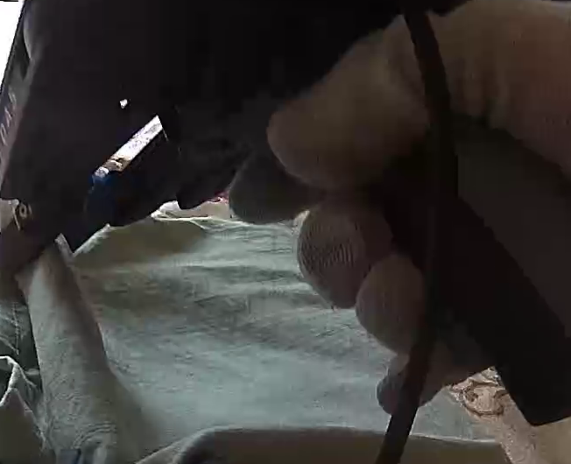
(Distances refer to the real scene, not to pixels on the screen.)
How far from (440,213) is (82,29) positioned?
0.289ft

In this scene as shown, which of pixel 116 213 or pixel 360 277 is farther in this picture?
pixel 116 213

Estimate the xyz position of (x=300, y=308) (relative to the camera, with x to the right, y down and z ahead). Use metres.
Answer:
(0.007, 0.034, 0.291)

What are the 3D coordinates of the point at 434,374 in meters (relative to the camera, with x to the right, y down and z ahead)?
(0.034, 0.031, 0.141)

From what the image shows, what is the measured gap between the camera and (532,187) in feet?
0.396

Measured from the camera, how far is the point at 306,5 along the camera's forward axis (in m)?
0.139

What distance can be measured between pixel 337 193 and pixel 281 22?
4.0 cm

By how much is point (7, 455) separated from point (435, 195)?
0.122 m

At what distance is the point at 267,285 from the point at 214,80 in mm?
153

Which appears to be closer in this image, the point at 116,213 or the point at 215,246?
the point at 116,213

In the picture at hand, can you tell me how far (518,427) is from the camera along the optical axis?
295mm

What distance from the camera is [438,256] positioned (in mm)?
130

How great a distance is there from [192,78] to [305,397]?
130 mm

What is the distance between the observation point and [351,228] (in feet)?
0.458

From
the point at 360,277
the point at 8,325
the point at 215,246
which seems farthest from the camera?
the point at 215,246

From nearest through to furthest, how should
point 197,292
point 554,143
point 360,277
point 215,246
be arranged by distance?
point 554,143 < point 360,277 < point 197,292 < point 215,246

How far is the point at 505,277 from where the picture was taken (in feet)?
0.405

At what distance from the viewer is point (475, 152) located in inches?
4.92

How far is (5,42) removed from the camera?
2.271 feet

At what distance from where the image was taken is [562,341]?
11.8 centimetres

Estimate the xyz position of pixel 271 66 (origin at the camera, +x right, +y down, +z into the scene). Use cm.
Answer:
(-0.2, -3.9, 15.1)

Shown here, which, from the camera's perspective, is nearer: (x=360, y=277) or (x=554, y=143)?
(x=554, y=143)

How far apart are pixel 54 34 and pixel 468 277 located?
10.4 centimetres
